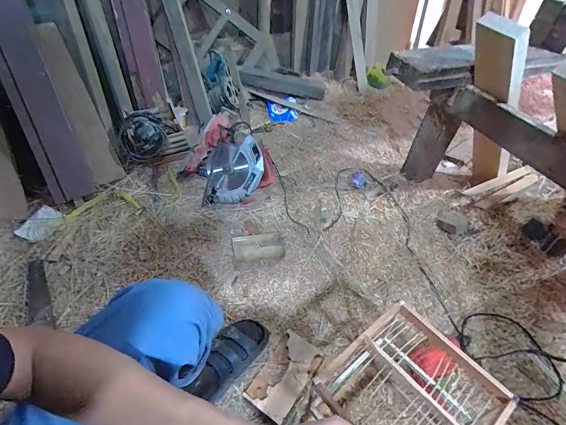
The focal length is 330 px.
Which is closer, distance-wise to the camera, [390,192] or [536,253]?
[536,253]

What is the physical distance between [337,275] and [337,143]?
2.315 feet

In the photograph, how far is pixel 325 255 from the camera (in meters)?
1.089

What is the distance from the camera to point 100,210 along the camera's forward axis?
1143mm

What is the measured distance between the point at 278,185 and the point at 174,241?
436 mm

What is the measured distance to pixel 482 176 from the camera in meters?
1.157

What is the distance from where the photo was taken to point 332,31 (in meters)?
1.810

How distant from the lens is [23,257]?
3.338ft

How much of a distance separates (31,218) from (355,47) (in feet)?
5.641

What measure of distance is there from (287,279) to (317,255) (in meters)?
0.133

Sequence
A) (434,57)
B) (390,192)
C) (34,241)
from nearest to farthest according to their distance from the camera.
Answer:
1. (434,57)
2. (34,241)
3. (390,192)

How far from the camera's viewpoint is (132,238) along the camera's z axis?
1.088 metres

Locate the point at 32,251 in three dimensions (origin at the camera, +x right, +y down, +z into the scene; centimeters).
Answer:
(-77.9, 12.1, 102.8)

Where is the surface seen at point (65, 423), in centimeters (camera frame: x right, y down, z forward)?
(-22.8, 22.2, 34.7)

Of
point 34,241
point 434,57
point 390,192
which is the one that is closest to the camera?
point 434,57

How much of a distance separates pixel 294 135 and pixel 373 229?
0.603 metres

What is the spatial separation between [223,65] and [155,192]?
65.8cm

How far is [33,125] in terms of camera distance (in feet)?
3.707

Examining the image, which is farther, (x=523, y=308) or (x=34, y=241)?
(x=34, y=241)

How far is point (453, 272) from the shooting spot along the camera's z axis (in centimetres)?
106.5

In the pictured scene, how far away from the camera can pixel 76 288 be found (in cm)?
96.6

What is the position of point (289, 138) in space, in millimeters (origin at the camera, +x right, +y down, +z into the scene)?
(30, -330, 1486)
